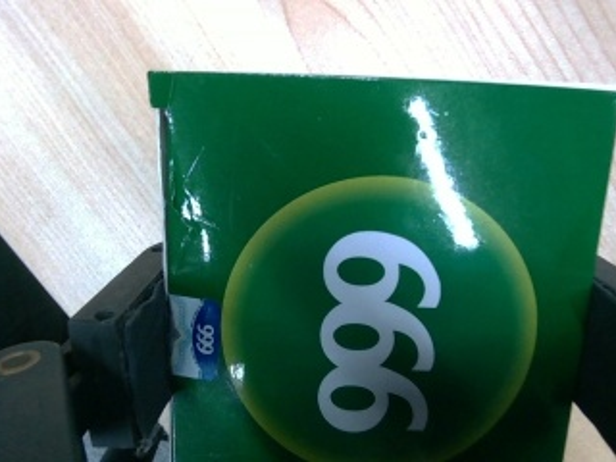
1. Depth to the green box near <387, 270>, please. (Unit: centimetres)
7.0 centimeters
2. The spot at pixel <593, 128> vs the spot at pixel <129, 29>: is the first one nearer the camera?
Yes
3. Estimate the distance between the camera and the spot at pixel <613, 326>. (Unit: centimetres)
6.7 centimeters
4. Looking at this photo, what's the depth of the spot at pixel <376, 368>? (Unit: centimetres)
7.4 centimeters
